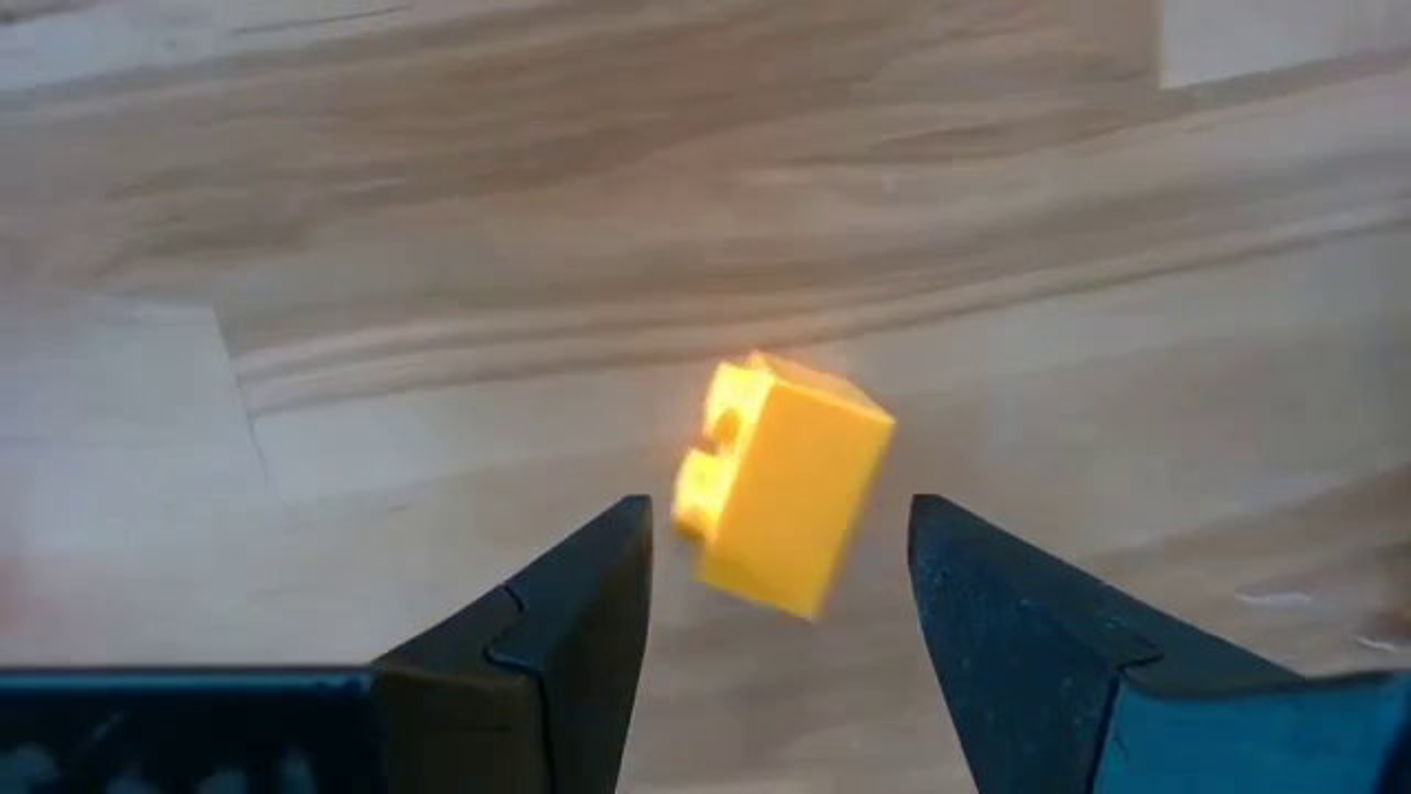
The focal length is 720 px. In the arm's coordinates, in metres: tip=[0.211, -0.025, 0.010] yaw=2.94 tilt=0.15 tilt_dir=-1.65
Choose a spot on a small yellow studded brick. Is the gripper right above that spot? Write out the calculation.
Small yellow studded brick: pixel (788, 508)
Going straight down, the gripper lands at: (789, 520)
Offset right in the image: about -0.001 m
Offset up in the image: about 0.004 m
Image right, in the arm's axes = (cos(yaw), sin(yaw)) = (cos(2.94), sin(2.94)) = (-0.980, 0.200)
Image up, in the arm's axes = (-sin(yaw), cos(yaw)) = (-0.200, -0.980)
Move = offset right * image right + offset up * image up = -0.001 * (-0.980, 0.200) + 0.004 * (-0.200, -0.980) = (0.000, -0.004) m
New position = tip + move = (0.211, -0.025) + (0.000, -0.004) = (0.211, -0.029) m
Distance to move = sqrt(0.000^2 + (-0.004)^2) = 0.004 m
Lined up (within 0.02 m)? 0.004 < 0.02, so yes
